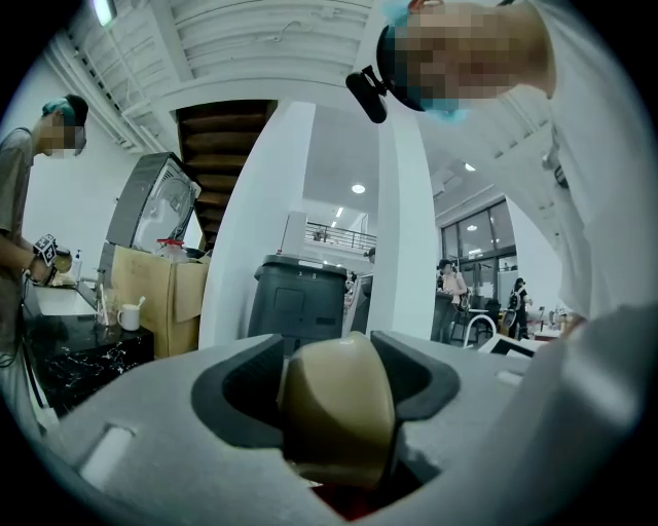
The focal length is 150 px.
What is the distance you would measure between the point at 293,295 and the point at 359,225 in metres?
5.551

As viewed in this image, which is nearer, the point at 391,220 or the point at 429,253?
the point at 429,253

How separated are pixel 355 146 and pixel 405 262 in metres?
4.615

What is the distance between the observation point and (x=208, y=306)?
65.4 centimetres

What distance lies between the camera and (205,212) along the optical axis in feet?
6.738

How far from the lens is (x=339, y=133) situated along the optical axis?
346.3 cm

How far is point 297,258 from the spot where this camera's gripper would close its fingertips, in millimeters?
736

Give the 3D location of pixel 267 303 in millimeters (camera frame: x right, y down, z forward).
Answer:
(-335, 238, 808)

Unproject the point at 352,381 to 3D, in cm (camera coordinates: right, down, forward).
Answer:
(1.3, 6.9, 7.5)

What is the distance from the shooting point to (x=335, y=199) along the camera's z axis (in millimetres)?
5698

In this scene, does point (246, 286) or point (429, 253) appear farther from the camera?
point (246, 286)

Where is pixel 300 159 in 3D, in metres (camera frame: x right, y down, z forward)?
(-0.444, -1.619, 2.208)

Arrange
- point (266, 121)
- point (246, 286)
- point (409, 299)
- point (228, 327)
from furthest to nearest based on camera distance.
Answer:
point (266, 121) > point (246, 286) > point (228, 327) > point (409, 299)

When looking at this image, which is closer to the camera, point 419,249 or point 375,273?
point 419,249

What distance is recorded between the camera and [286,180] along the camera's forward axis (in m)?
1.632

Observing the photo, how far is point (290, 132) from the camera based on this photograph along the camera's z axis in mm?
1228

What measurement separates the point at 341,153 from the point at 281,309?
4872 mm

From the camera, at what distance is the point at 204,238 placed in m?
2.429

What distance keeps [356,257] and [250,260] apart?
4930mm

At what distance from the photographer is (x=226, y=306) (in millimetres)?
747

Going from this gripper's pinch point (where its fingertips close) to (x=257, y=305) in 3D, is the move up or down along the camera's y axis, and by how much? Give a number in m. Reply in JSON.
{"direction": "down", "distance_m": 0.206}

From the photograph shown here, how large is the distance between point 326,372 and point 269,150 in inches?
48.65

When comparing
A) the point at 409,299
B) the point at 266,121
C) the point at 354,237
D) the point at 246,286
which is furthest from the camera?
the point at 354,237

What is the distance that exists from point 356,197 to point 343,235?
1.631m

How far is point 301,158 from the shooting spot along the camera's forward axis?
2295mm

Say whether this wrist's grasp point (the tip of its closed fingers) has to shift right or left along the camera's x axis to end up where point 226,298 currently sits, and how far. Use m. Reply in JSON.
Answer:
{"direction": "left", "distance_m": 0.561}

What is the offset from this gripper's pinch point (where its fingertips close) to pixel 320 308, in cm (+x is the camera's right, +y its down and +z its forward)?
(-5.5, 22.0, 74.7)
